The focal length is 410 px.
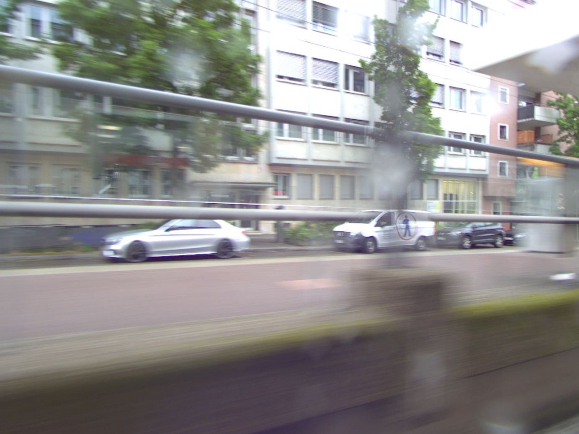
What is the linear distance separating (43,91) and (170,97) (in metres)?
0.42

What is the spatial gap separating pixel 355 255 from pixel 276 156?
18.5 metres

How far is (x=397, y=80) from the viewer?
214cm

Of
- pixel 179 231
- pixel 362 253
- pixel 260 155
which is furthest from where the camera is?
pixel 260 155

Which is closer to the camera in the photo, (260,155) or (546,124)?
(260,155)

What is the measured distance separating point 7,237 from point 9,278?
6242 millimetres

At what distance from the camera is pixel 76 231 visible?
1428cm

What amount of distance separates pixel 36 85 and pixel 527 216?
289 cm

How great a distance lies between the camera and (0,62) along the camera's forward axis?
1348mm

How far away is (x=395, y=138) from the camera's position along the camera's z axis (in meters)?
2.08

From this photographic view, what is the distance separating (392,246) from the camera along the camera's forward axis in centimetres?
213

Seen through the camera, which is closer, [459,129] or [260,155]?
[260,155]

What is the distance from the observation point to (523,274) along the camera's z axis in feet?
11.0

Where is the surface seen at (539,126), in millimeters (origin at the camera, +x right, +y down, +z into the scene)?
(21330, -7386, 33992)

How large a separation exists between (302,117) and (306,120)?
0.07 feet

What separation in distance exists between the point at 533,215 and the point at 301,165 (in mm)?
21147

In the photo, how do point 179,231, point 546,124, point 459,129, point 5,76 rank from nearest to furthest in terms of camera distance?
point 5,76
point 179,231
point 459,129
point 546,124

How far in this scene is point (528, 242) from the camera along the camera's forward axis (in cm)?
313

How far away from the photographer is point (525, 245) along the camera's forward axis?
314 centimetres

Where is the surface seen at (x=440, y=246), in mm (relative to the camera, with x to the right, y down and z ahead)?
(865, 159, 2313)

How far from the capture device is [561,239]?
303cm

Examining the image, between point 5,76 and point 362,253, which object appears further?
point 362,253

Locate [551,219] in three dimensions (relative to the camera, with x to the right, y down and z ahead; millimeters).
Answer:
(1947, 21, 2966)
